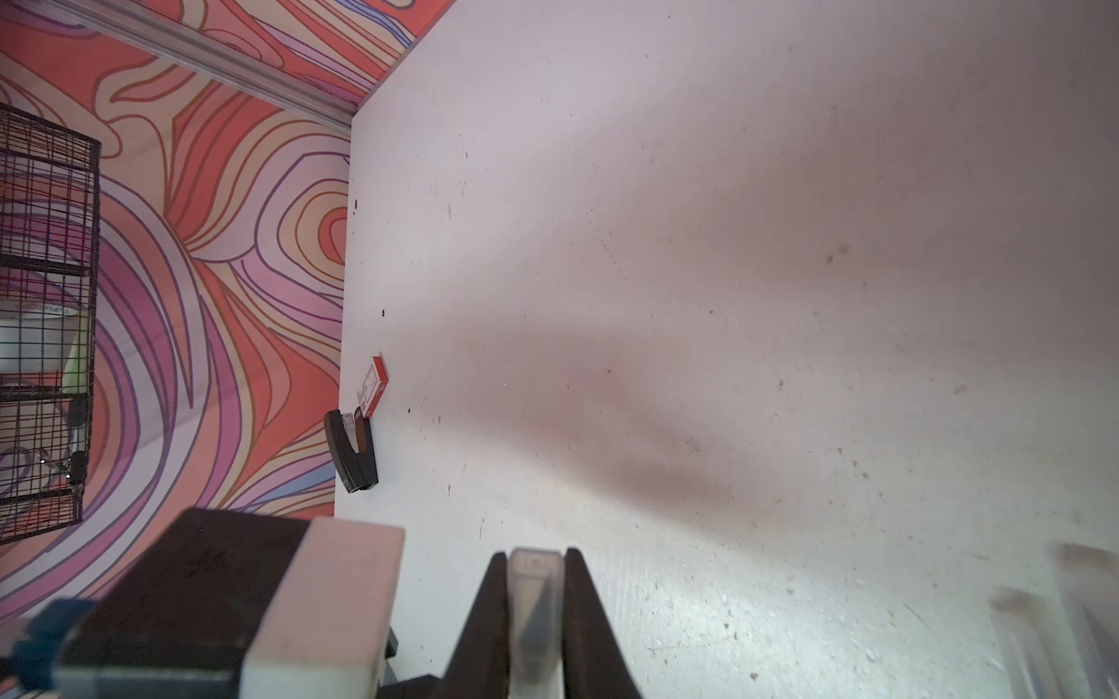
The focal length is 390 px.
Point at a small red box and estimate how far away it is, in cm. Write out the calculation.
Location: (375, 382)
Edges: (361, 413), (383, 362)
Span in pixels = √((383 - 361)² + (413 - 362)²) = 56 px
True span ≈ 7.4 cm
Distance = focal length × true span / span in pixels = 390 × 7.4 / 56 = 51.5 cm
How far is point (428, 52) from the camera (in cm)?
45.8
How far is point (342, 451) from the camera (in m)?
0.48
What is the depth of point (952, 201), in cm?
14.8
